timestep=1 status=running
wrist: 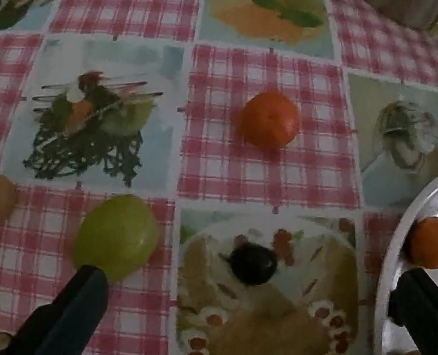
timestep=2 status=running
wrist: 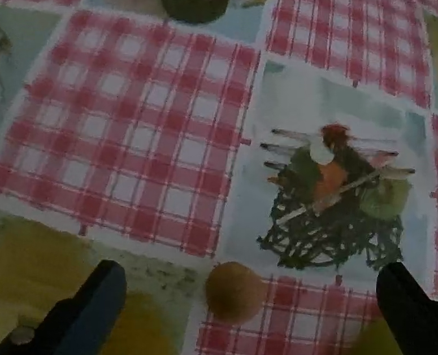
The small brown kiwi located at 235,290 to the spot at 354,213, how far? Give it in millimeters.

80 mm

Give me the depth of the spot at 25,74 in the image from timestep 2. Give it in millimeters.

172 mm

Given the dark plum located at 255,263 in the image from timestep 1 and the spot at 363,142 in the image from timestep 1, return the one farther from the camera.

The spot at 363,142 in the image from timestep 1

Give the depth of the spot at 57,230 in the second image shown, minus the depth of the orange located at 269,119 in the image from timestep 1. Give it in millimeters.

-56 mm

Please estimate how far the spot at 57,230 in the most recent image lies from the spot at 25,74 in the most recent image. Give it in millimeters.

94 mm

